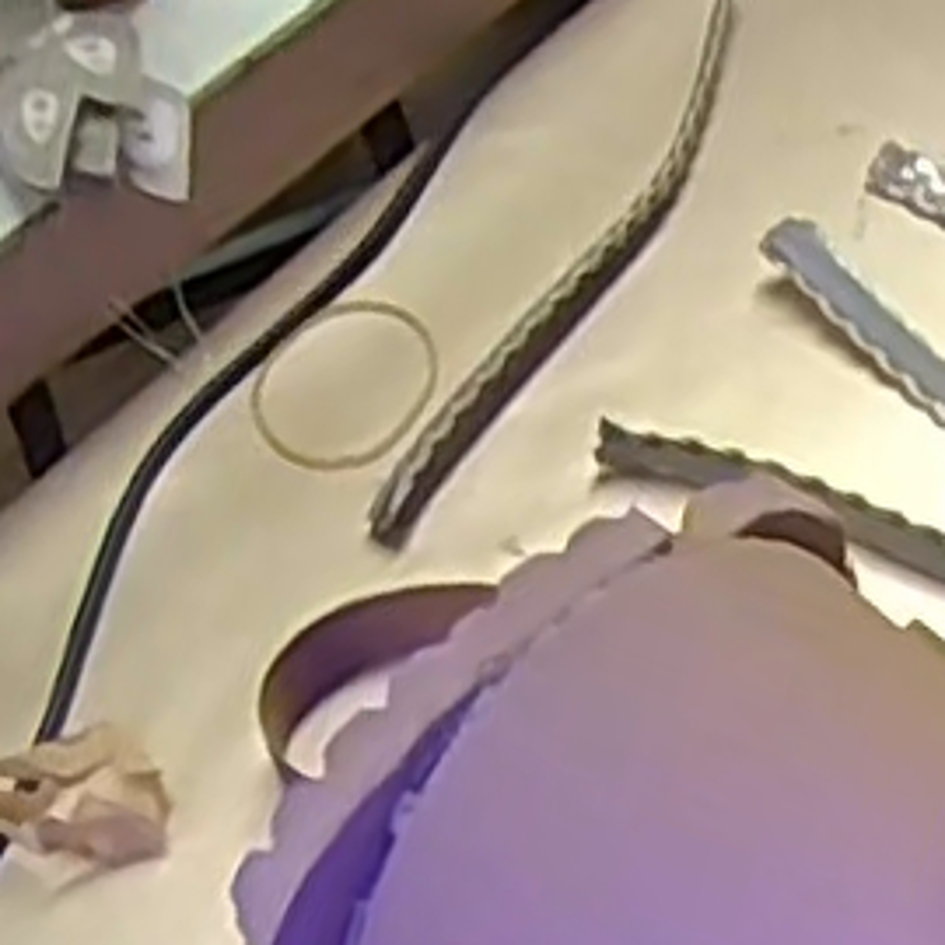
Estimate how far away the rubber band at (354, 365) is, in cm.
45.1
